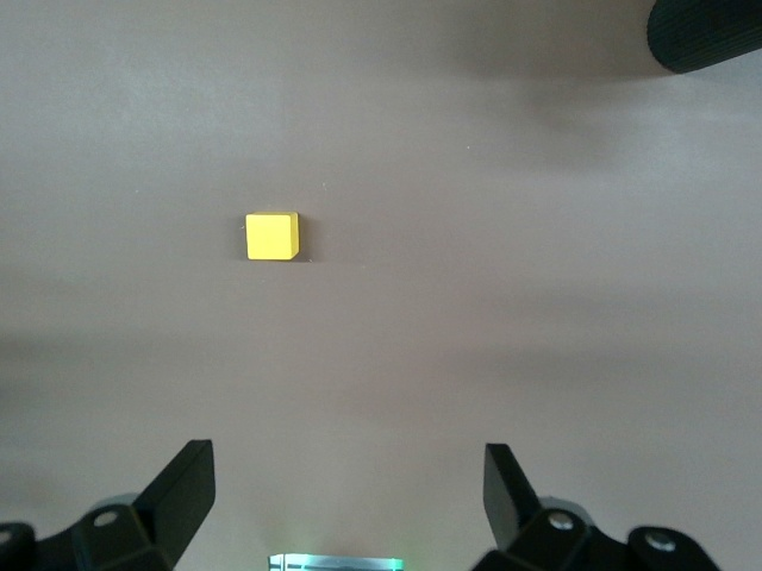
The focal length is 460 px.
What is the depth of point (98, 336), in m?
0.590
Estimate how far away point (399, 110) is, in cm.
52.5
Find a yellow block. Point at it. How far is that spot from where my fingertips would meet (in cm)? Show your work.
Where the fingertips would meet: at (353, 454), depth ≈ 16.4 cm
Yellow block: at (270, 231), depth ≈ 50.5 cm
Forward = object depth − fingertip depth = 50.5 − 16.4 = 34.1 cm
Right of the fingertips ≈ -11.3 cm
Down from the fingertips ≈ -12.1 cm
Total distance = √(forward² + right² + down²) = √(34.1² + (-11.3)² + (-12.1)²) = 37.9 cm
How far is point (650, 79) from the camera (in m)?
0.517
